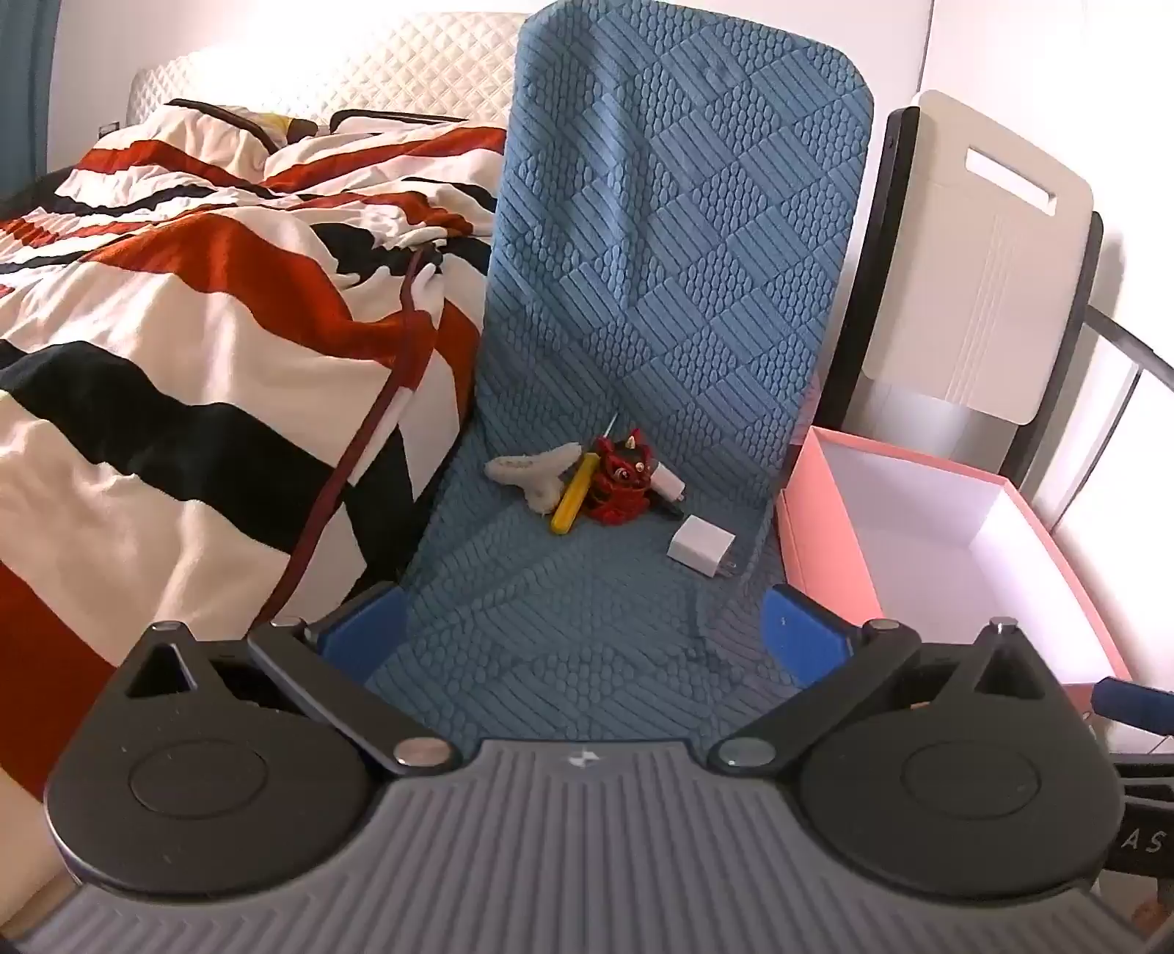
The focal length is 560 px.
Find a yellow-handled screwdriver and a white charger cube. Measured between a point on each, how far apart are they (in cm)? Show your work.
Yellow-handled screwdriver: pixel (577, 492), depth ≈ 55.2 cm
White charger cube: pixel (698, 544), depth ≈ 52.5 cm
Difference across the image ≈ 12.8 cm
Depth difference = 55.2 - 52.5 = 2.7 cm
Total distance = sqrt(difference across the image^2 + depth difference^2) = sqrt(12.8^2 + 2.7^2) = 13.1 cm
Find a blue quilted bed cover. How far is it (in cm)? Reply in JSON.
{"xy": [687, 153], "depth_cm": 46.4}
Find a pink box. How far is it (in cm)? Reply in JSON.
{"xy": [935, 544], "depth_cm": 58.8}
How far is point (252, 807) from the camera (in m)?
0.044
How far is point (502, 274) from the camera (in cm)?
53.2
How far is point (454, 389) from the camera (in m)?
0.557
